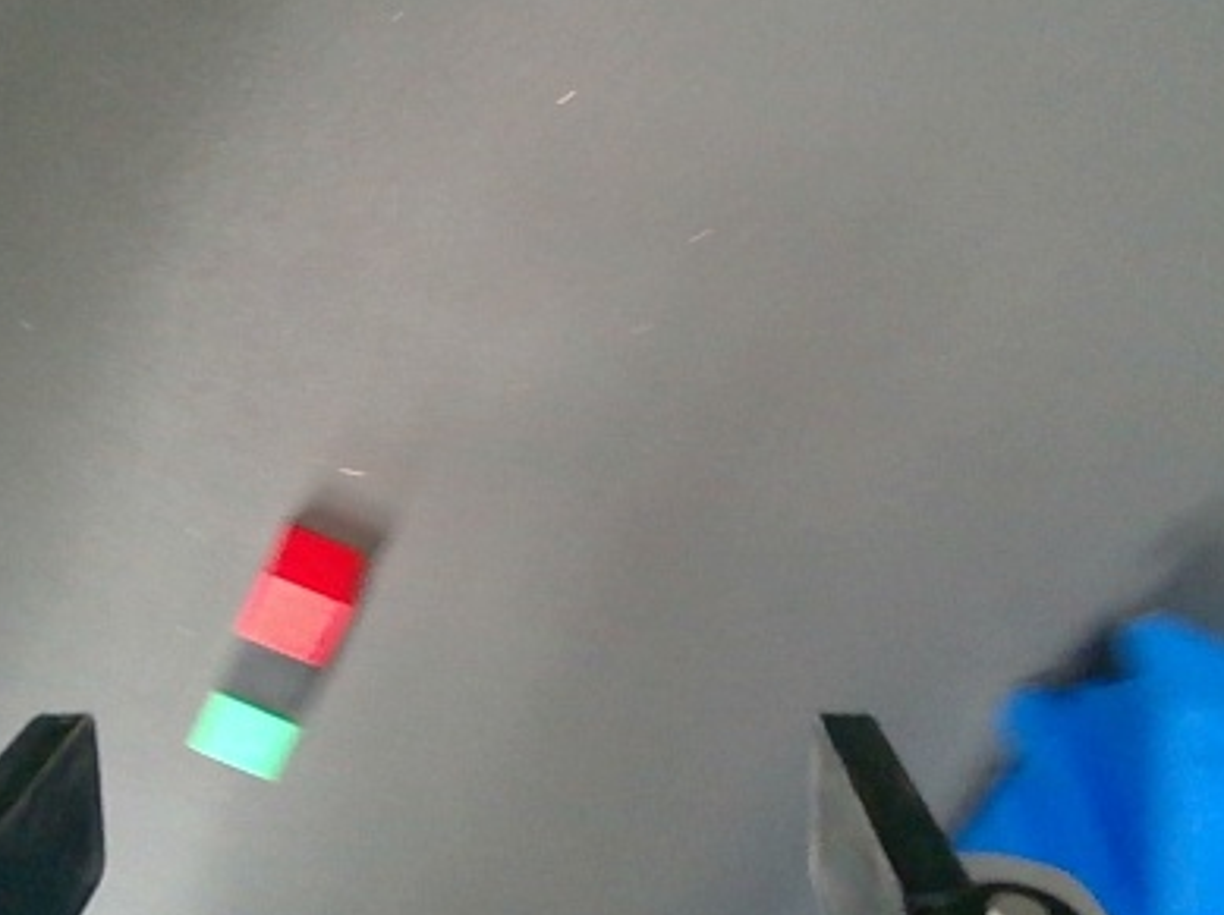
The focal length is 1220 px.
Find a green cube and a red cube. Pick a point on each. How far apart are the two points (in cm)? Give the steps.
Green cube: pixel (247, 737), depth ≈ 54.3 cm
Red cube: pixel (297, 611), depth ≈ 48.0 cm
Gap across the image ≈ 7.9 cm
Depth gap = 54.3 − 48.0 = 6.3 cm
Distance = √(gap across the image² + depth gap²) = √(7.9² + 6.3²) = 10.1 cm
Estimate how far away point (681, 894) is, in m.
0.58
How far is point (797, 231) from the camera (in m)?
0.44
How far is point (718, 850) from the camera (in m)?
0.57
